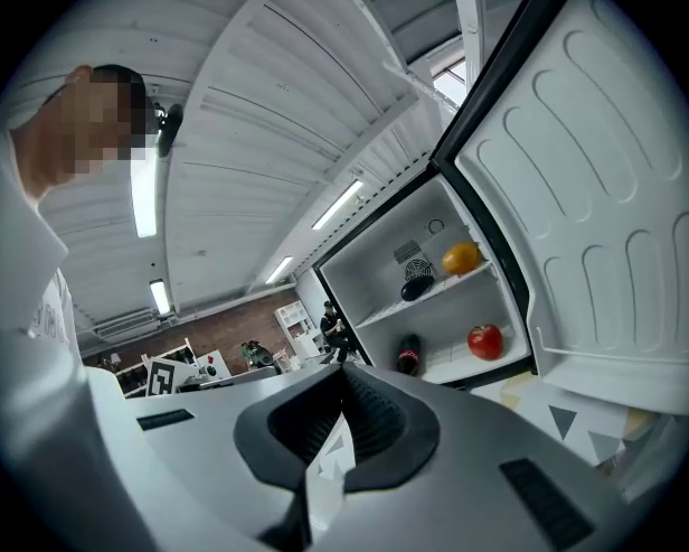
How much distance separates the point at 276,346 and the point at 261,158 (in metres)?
4.335

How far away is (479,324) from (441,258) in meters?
0.233

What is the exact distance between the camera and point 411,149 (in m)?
2.623

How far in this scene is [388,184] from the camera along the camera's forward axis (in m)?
3.512

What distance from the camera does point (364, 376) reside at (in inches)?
3.39

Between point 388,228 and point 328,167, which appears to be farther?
point 328,167

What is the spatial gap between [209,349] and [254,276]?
2120 millimetres

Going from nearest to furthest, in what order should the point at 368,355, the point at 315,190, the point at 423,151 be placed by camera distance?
the point at 368,355, the point at 315,190, the point at 423,151

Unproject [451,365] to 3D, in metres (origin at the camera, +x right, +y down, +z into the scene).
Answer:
(0.277, 0.231, 0.364)

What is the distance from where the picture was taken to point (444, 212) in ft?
1.436

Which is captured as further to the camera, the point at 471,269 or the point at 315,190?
the point at 315,190

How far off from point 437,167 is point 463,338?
1.560 ft

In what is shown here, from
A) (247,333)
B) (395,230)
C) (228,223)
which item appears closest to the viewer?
(395,230)

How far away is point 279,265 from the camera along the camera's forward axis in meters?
3.792

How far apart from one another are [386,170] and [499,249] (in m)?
3.490

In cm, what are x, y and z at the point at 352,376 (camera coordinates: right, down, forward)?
(0.5, 6.0, 9.1)

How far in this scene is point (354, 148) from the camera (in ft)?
6.582

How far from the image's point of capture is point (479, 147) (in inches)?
6.25

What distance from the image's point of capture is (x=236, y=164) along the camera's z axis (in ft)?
4.674

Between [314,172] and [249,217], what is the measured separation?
1171mm

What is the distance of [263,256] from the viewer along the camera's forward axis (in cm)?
353.3

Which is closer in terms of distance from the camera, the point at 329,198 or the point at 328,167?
the point at 328,167

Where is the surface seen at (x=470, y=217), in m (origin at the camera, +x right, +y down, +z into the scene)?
(0.227, -0.106, 0.257)
